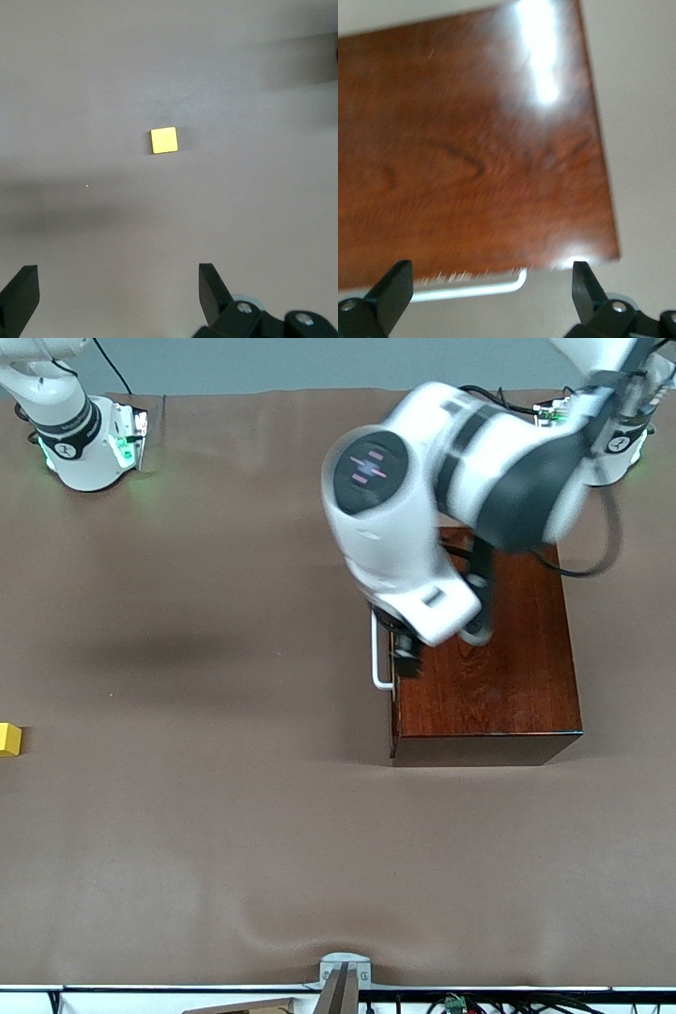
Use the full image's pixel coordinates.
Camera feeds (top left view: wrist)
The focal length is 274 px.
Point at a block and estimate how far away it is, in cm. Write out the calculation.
Location: (164, 140)
Endpoints: (151, 142), (177, 138)
Apparent size = sqrt((177 - 151)^2 + (142 - 138)^2) = 26 px
Physical size: about 5.4 cm
Depth = focal length * physical size / apparent size = 274 * 5.4 / 26 = 56.9 cm
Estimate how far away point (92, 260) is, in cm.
65.0
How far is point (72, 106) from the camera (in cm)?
59.8
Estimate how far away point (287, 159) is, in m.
0.603
